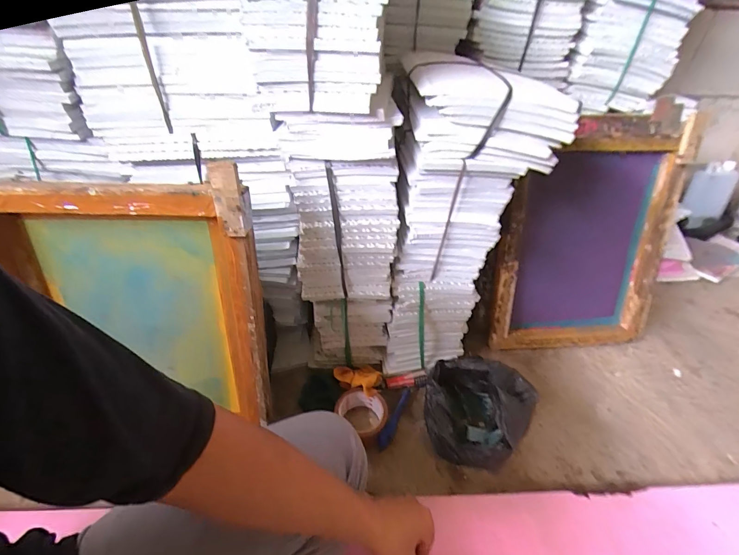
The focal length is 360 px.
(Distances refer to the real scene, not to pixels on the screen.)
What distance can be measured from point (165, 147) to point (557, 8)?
681 millimetres

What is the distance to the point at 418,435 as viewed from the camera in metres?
0.683

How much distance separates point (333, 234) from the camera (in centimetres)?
56.6

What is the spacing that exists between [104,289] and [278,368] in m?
0.360

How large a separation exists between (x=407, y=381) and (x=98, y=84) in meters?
0.696

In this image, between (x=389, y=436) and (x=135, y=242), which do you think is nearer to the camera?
(x=135, y=242)

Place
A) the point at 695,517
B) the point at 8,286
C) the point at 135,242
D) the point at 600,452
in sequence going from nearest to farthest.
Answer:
the point at 8,286, the point at 135,242, the point at 695,517, the point at 600,452

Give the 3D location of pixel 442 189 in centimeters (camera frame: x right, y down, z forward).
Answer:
(10.9, -13.1, 53.8)

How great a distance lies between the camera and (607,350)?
31.78 inches

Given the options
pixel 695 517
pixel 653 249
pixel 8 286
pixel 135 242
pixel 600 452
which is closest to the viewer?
pixel 8 286

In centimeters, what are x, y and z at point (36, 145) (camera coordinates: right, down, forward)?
(-50.2, -19.8, 54.7)

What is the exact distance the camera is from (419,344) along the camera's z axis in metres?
0.739

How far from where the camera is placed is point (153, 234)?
491 mm

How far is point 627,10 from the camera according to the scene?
63.8 centimetres

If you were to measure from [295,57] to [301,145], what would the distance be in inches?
4.20

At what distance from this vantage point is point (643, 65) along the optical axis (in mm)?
680

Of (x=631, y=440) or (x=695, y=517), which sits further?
(x=631, y=440)

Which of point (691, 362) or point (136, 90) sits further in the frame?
point (691, 362)

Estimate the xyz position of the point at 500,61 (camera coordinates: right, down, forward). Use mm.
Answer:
(239, -394, 661)

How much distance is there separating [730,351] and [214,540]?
1077 millimetres

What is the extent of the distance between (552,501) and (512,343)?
0.317m

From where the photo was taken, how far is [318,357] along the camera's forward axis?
762mm

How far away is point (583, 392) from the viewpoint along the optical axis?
2.466 feet
